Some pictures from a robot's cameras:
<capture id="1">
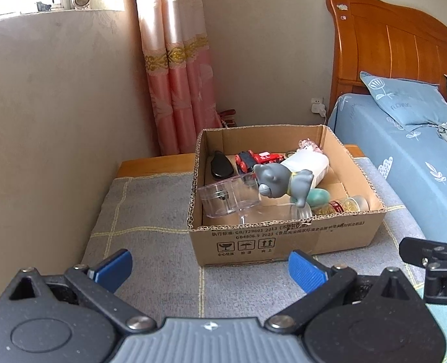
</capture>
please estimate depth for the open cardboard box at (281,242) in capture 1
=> Along the camera's viewing axis, the open cardboard box at (281,242) in capture 1 is 27.2 centimeters out.
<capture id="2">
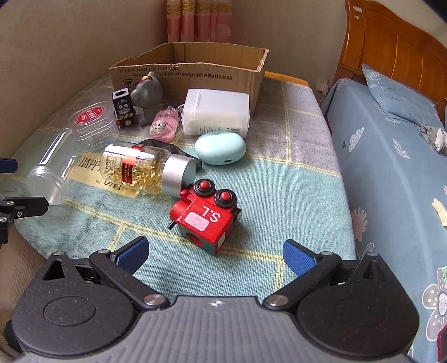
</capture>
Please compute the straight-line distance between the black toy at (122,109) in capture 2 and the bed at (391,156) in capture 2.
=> From the black toy at (122,109) in capture 2 to the bed at (391,156) in capture 2 it is 71.1 centimeters.
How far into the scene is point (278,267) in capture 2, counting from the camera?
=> Measured from the camera, point (278,267) in capture 2 is 16.0 centimeters away.
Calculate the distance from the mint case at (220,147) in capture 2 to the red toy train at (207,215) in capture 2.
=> The red toy train at (207,215) in capture 2 lies at a distance from the mint case at (220,147) in capture 2 of about 9.3 centimeters.
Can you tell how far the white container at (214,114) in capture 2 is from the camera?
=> The distance between the lens and the white container at (214,114) in capture 2 is 24.1 centimeters.
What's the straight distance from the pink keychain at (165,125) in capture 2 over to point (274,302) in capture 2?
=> distance from the pink keychain at (165,125) in capture 2 to point (274,302) in capture 2 is roughly 23.7 centimeters
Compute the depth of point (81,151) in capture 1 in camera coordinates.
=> The range from the camera to point (81,151) in capture 1 is 35.4 centimeters.
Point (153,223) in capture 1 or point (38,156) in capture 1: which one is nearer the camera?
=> Of point (153,223) in capture 1 and point (38,156) in capture 1, the shallower in depth is point (38,156) in capture 1.
